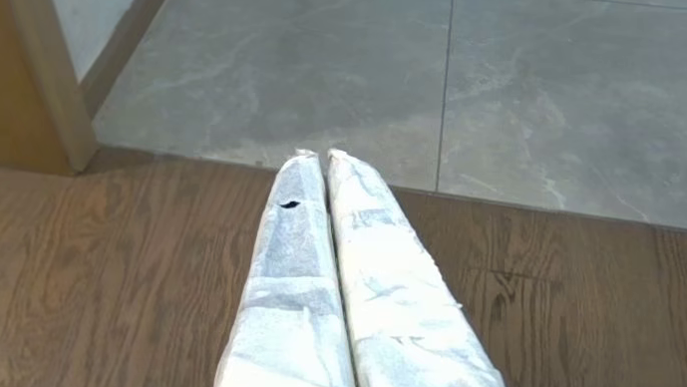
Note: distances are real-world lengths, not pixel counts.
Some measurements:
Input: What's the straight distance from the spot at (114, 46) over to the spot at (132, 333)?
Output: 2.0 feet
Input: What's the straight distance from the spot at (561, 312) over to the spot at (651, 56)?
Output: 2.2 feet
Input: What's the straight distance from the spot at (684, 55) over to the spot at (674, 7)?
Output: 0.6 feet
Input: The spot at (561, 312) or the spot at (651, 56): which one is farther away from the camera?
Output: the spot at (651, 56)
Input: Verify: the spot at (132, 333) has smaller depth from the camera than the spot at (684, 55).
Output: yep
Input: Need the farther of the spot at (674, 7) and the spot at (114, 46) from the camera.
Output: the spot at (674, 7)
